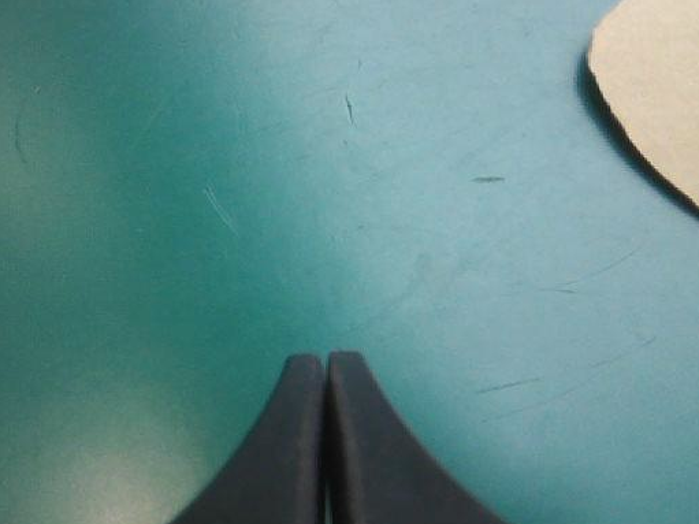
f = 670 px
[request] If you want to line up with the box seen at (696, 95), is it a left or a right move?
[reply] Right
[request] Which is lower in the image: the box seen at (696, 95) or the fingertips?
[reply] The fingertips
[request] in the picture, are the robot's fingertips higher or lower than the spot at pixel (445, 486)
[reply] Higher
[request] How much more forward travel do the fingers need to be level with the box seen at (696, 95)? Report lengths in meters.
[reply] 0.100 meters
